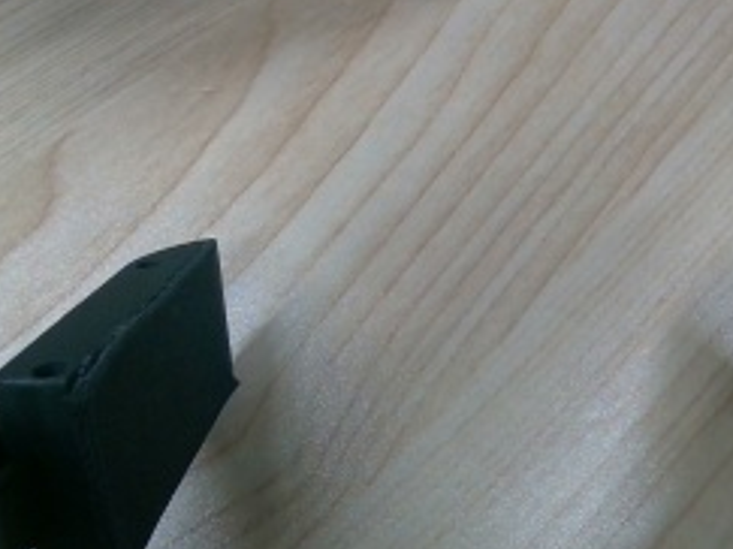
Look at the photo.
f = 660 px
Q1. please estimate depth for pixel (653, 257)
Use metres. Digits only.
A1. 0.106

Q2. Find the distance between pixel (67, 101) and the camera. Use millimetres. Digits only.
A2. 133

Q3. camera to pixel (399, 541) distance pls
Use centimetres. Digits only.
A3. 9.2

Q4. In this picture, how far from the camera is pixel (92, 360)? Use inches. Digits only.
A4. 2.6

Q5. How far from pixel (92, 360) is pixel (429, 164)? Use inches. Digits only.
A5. 2.8

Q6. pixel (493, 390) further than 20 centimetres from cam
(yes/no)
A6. No.

